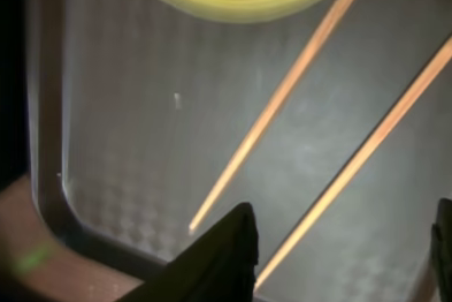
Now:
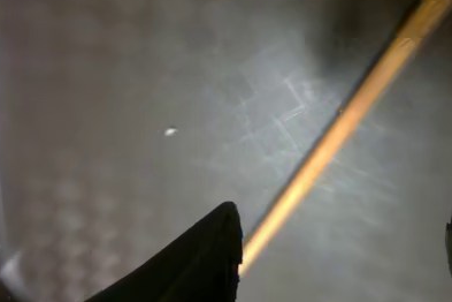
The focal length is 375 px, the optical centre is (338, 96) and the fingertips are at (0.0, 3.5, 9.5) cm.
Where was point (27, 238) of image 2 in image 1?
[81, 169]
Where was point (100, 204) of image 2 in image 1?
[131, 150]
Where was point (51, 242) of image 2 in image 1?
[97, 176]
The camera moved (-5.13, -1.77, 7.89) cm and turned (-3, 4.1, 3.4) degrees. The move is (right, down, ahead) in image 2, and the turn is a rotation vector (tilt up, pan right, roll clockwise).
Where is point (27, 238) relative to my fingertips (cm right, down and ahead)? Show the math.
Match in image 1: (81, 169)
Lens distortion: small
Without the rotation = (81, 169) rotated by (3, -4.1, -3.4) degrees = (47, 169)
Shift in y = 169 - 238 = -69 px
Pixels from centre = 169 - 96 = 73 px
Depth = (focal length * move down - pixels from centre * move ahead) / shift = (375 * (-1.77) - 73 * 7.89) / (-69) = (-663.75 - 575.97) / (-69) = -1239.72 / (-69) = 18.0 cm
Right of the camera ≈ -15.1 cm
Down from the camera ≈ 6.9 cm
Offset = (right, down, depth) - fingertips = (-15.1, 6.9, 18.0) - (0.0, 3.5, 9.5) = (-15.1, 3.4, 8.5) cm
Between the fingers? no
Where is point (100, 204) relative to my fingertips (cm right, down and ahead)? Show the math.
Match in image 1: (131, 150)
Lens distortion: small
Without the rotation = (131, 150) rotated by (3, -4.1, -3.4) degrees = (99, 145)
Shift in y = 145 - 204 = -59 px
Pixels from centre = 145 - 96 = 49 px
Depth = (focal length * move down - pixels from centre * move ahead) / shift = (375 * (-1.77) - 49 * 7.89) / (-59) = (-663.75 - 386.61) / (-59) = -1050.36 / (-59) = 17.8 cm
Right of the camera = (x - centre x) * depth / focal length = (100 - 338) * 17.8 / 375 = -11.3 cm
Down from the camera = (y - centre y) * depth / focal length = (204 - 96) * 17.8 / 375 = 5.1 cm
Offset = (right, down, depth) - fingertips = (-11.3, 5.1, 17.8) - (0.0, 3.5, 9.5) = (-11.3, 1.6, 8.3) cm
Between the fingers? no
